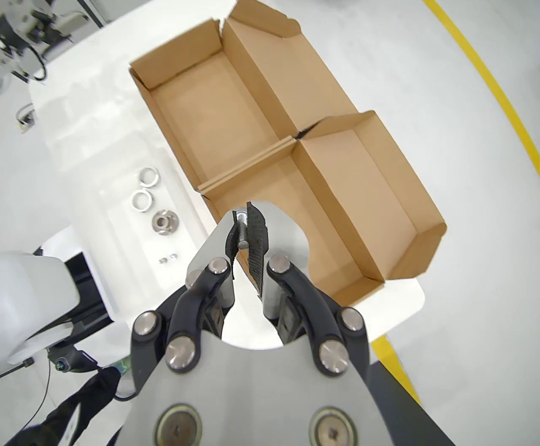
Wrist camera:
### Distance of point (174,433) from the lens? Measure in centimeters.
Roughly 4 centimeters.

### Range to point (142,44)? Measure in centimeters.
Roughly 49 centimeters.

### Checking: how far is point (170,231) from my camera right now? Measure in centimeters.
Roughly 44 centimeters.

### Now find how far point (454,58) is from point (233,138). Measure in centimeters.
Roughly 167 centimeters.

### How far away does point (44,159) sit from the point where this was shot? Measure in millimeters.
Roughly 1167 millimeters.

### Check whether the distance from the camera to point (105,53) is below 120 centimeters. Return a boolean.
True

